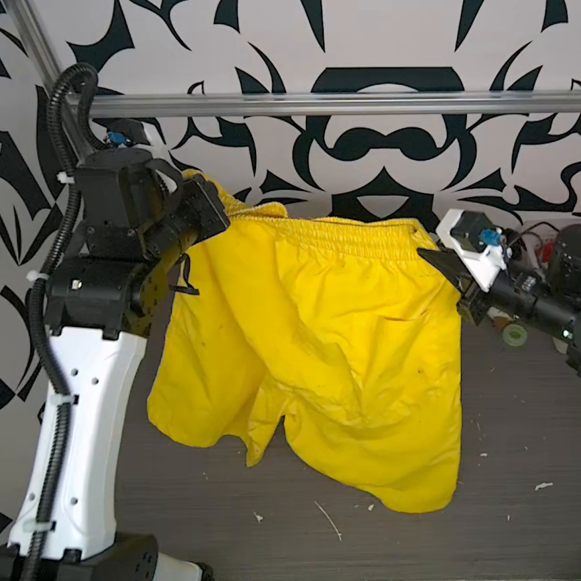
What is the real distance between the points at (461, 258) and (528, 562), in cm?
57.0
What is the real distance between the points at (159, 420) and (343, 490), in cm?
33.6
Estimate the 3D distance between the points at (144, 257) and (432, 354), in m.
0.39
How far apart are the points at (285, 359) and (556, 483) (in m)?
0.54
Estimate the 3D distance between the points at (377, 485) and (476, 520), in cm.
18.0
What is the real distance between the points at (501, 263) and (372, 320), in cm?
19.4
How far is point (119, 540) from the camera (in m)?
0.45
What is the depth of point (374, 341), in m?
0.67
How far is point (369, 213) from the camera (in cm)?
118.7
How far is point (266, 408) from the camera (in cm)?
80.9
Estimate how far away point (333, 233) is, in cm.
62.9
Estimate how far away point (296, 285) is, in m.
0.68
